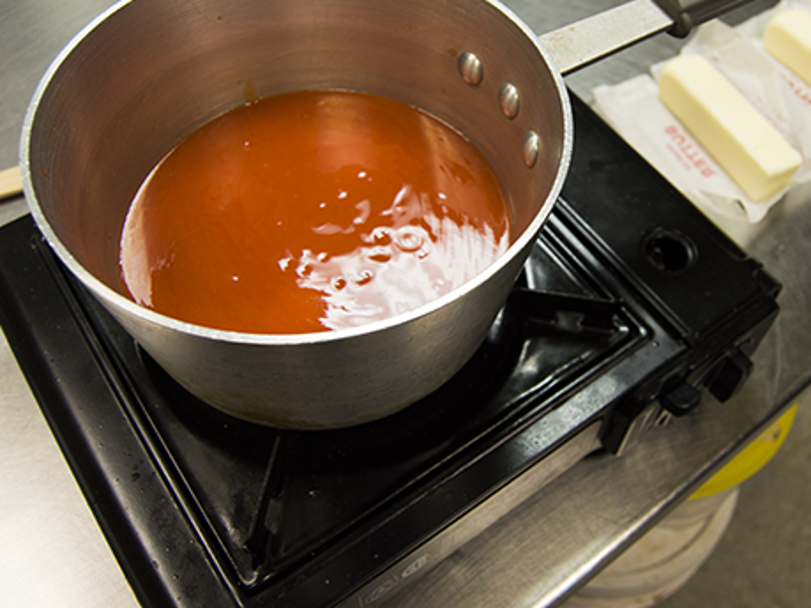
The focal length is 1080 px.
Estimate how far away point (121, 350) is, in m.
0.446
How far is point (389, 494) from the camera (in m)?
0.418
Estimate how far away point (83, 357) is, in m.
0.444
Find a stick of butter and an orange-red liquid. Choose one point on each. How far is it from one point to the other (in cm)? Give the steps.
Stick of butter: pixel (728, 126), depth ≈ 61.4 cm
Orange-red liquid: pixel (311, 216), depth ≈ 47.1 cm
Gap in the image plane ≈ 22.1 cm
Depth gap = 61.4 - 47.1 = 14.3 cm
Total distance = √(gap in the image plane² + depth gap²) = √(22.1² + 14.3²) = 26.3 cm
